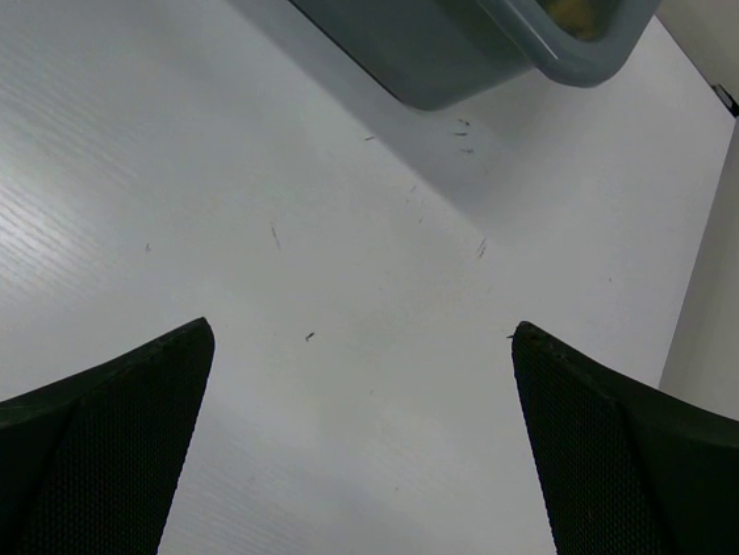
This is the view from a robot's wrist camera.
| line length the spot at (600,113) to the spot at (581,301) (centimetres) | 18.2 |
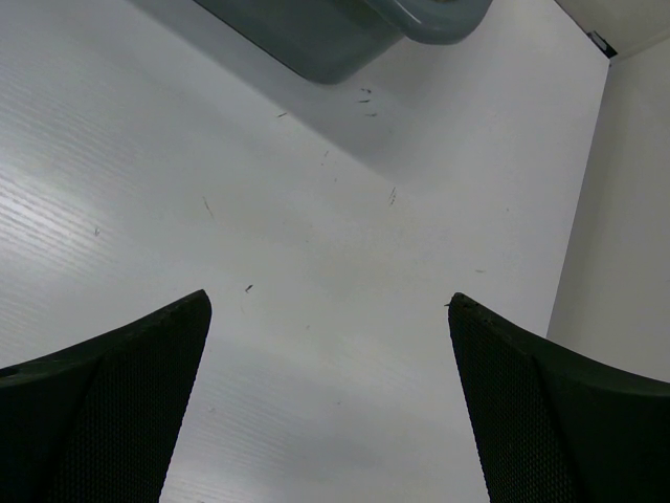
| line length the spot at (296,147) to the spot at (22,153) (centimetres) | 18.1 |
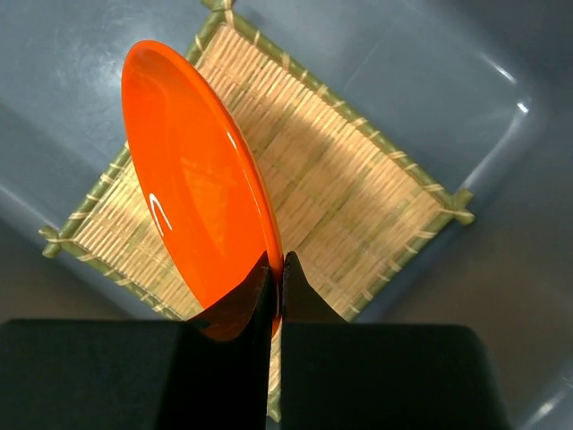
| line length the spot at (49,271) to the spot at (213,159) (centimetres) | 18.4 |
